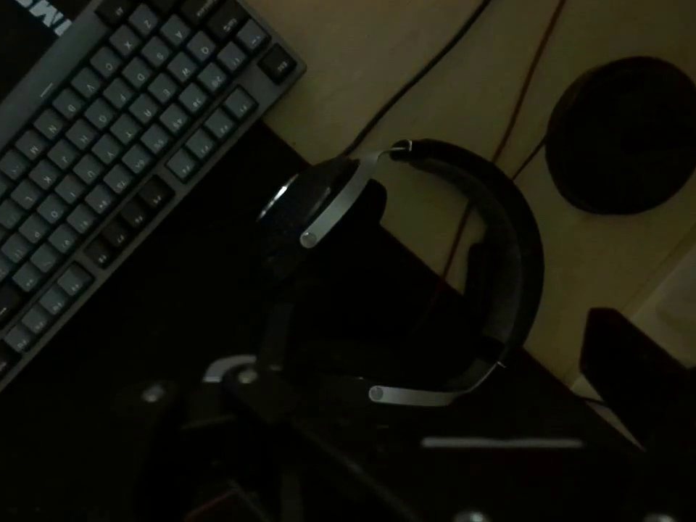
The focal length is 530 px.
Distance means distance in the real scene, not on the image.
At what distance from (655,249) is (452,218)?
18.1cm

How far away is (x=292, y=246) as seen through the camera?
316 mm

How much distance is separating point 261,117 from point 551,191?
0.779 feet

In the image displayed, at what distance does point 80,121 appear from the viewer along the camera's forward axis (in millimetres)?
358

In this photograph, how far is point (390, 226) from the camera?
424 mm

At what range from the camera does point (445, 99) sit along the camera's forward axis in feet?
1.327

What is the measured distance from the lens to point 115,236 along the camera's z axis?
0.366 metres

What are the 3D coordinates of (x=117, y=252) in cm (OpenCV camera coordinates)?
(-16.2, -0.6, 37.4)

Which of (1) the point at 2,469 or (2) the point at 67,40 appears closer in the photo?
(2) the point at 67,40

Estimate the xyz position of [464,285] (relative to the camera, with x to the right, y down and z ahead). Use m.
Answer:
(0.096, 0.020, 0.441)

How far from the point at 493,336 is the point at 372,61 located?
0.227 metres

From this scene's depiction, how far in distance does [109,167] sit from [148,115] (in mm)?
47

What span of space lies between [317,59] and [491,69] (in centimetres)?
13.2

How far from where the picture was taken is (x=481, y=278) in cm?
41.7

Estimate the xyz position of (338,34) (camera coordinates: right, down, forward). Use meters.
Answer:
(-0.007, -0.164, 0.385)

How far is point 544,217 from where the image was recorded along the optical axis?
438 millimetres

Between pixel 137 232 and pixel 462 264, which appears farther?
pixel 462 264

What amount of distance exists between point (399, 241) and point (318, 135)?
105mm

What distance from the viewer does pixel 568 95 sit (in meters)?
0.408

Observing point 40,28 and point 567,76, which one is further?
point 567,76

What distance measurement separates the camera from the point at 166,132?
1.190 feet
